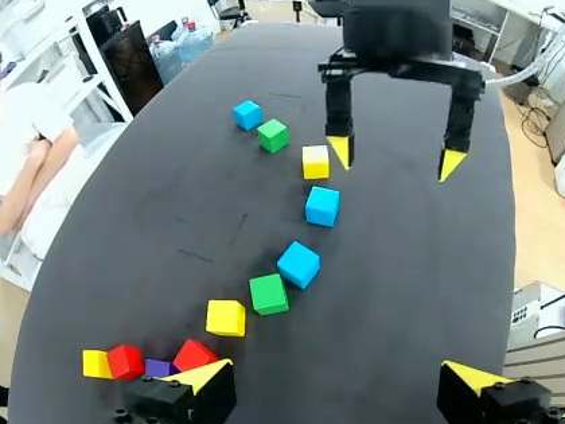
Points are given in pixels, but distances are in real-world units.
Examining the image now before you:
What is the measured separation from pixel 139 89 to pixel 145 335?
213.0 centimetres

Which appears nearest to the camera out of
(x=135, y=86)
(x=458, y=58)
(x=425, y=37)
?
(x=425, y=37)

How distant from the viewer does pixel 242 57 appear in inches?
22.62

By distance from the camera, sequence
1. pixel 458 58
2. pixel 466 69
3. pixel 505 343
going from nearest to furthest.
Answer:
pixel 466 69, pixel 505 343, pixel 458 58

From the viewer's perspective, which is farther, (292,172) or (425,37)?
(292,172)

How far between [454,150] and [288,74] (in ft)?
1.268

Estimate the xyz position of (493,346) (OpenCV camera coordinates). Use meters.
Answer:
(0.219, 0.136, 0.212)

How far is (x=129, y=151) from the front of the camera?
0.451 metres

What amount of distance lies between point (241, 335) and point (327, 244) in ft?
0.435

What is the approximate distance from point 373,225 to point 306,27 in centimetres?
61.9

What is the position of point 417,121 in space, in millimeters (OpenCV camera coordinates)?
(204, -151, 396)

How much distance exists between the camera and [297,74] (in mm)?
498

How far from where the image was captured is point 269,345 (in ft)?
0.834

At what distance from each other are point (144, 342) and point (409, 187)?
14.52 inches

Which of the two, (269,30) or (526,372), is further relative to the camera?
(269,30)

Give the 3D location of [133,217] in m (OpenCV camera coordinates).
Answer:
(-0.214, -0.001, 0.367)

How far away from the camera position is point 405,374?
0.713 ft

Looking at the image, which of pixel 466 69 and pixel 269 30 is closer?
pixel 466 69

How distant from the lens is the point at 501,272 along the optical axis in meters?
0.253

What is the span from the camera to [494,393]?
0.052 metres

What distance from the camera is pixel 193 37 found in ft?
5.672

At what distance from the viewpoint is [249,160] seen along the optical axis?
38.6cm

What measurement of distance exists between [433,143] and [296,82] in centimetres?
26.2
